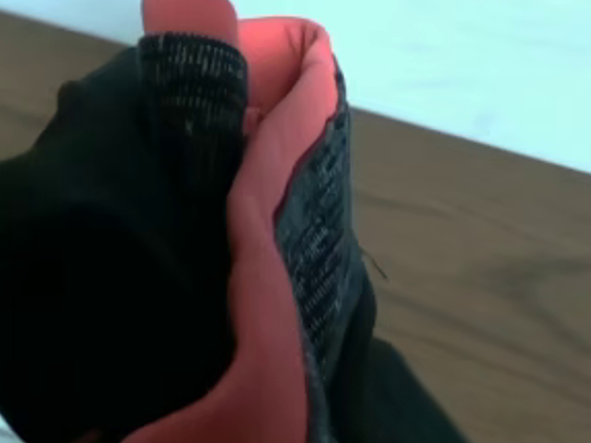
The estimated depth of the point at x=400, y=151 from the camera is 17.5 inches.
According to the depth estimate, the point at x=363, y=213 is 16.3 inches from the camera.
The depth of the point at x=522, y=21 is 15.0 inches.
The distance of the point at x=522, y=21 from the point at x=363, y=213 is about 5.4 inches.
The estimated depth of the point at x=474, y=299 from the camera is 15.8 inches.
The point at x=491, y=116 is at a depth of 17.5 inches.
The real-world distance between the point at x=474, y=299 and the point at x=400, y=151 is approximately 4.2 inches.
